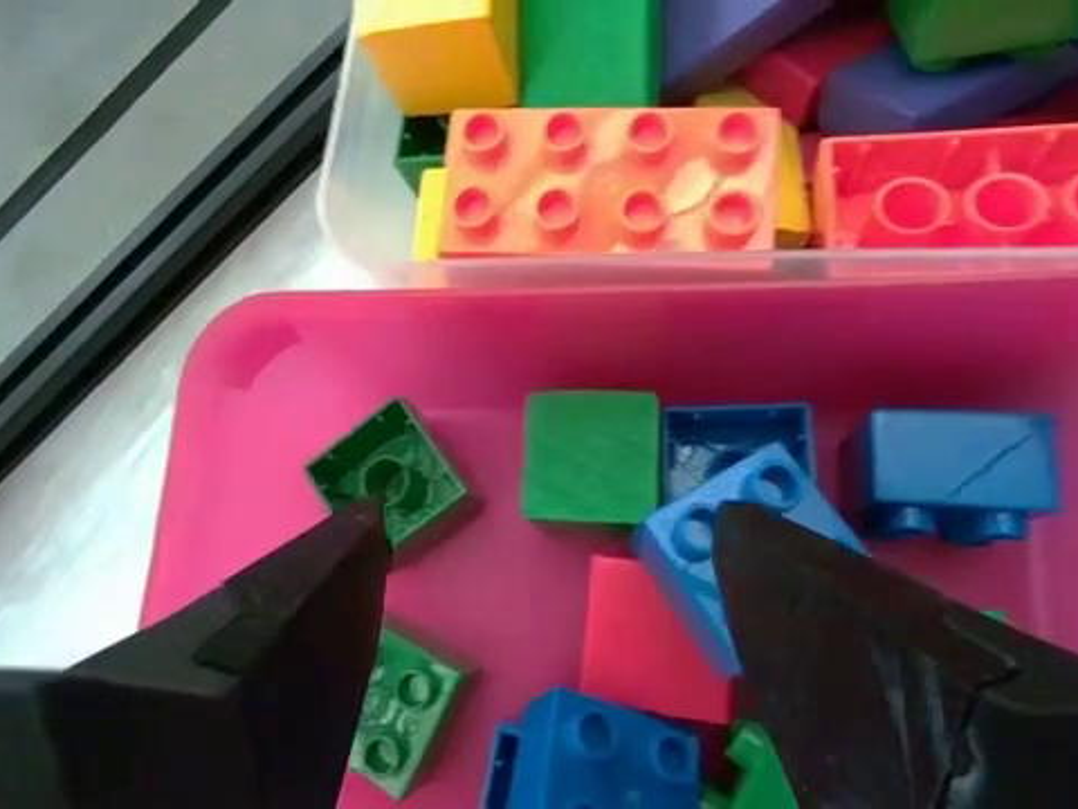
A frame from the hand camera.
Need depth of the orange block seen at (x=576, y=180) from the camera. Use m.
approx. 0.142 m
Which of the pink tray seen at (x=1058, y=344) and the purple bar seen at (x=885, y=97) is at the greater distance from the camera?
the purple bar
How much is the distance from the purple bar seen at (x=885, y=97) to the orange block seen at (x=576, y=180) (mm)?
approx. 70 mm
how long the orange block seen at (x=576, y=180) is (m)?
approx. 0.062 m
